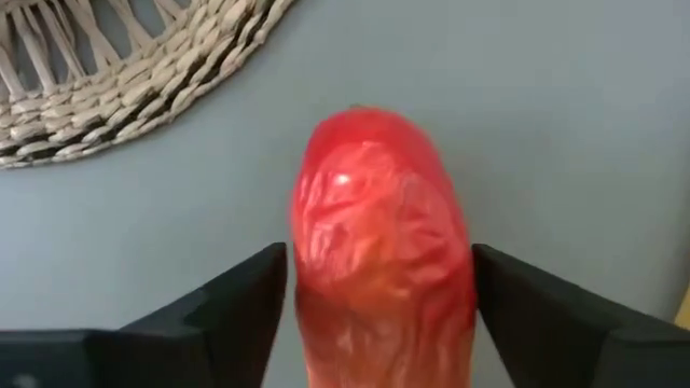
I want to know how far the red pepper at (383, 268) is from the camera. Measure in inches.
About 3.4 inches.
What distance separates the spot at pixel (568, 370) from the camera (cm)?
About 6.5 centimeters.
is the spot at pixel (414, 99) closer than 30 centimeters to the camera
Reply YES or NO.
YES.
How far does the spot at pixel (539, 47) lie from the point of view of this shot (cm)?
About 13.0 centimeters.
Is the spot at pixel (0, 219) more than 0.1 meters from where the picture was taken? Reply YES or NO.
YES.
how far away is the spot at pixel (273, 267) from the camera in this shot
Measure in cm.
About 8.9 centimeters.
